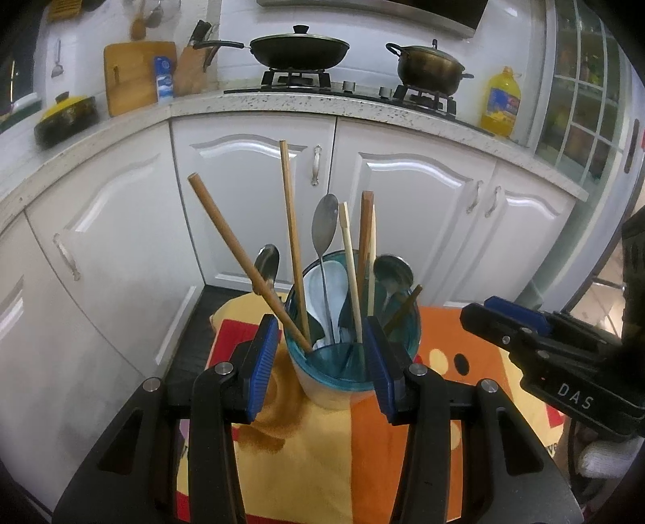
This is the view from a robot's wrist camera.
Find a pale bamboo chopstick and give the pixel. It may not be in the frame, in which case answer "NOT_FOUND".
[350, 274]
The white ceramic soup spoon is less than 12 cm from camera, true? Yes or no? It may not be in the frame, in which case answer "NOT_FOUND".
No
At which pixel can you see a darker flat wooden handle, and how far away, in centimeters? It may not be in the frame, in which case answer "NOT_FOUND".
[365, 238], 22 cm
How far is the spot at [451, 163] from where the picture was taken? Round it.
Approx. 53 cm
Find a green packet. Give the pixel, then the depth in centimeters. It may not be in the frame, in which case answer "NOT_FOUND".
NOT_FOUND
